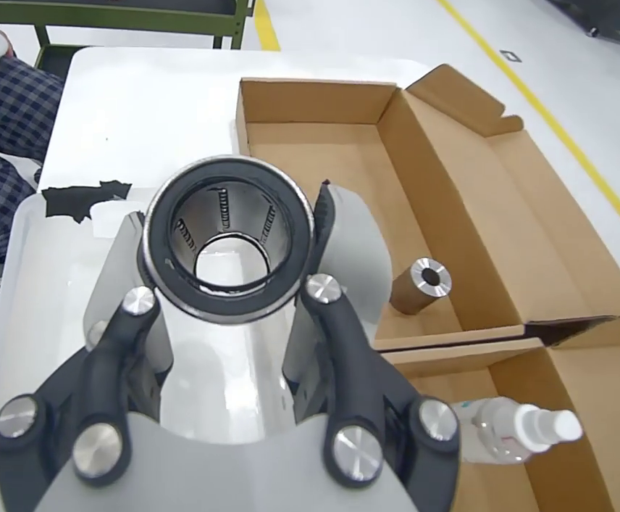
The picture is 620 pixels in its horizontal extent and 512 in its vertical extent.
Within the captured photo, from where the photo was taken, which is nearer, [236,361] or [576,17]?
[236,361]

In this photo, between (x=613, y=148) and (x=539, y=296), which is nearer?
(x=539, y=296)

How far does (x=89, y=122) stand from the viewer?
0.387 metres

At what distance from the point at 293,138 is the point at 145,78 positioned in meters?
0.237

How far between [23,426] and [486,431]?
260 millimetres

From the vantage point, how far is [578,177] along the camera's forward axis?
1.765 m

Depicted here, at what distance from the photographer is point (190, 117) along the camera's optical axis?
0.431 meters

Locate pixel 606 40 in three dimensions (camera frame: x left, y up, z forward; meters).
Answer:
(-2.593, 1.843, 3.062)

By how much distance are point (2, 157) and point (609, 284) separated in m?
0.926

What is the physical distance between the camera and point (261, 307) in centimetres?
10.4

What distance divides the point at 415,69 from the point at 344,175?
0.303m

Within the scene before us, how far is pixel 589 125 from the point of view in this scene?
6.832 feet

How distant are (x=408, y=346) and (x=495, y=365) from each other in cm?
12.9

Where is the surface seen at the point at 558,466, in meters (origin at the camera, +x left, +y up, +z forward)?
(-0.198, -0.168, 0.317)

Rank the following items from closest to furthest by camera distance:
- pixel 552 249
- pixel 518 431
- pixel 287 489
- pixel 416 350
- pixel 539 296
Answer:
pixel 287 489 → pixel 518 431 → pixel 416 350 → pixel 539 296 → pixel 552 249

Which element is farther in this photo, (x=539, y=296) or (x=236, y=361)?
(x=539, y=296)

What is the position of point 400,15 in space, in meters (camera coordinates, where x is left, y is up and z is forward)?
(-0.593, 1.532, 2.154)

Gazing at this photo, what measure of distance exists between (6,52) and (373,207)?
0.636 metres

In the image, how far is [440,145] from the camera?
430 mm

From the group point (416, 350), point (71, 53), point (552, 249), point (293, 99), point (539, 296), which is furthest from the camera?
point (71, 53)

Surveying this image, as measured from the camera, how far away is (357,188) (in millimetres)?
442

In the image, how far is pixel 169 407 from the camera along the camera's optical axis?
28.2 cm

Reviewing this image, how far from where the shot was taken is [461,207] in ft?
1.262
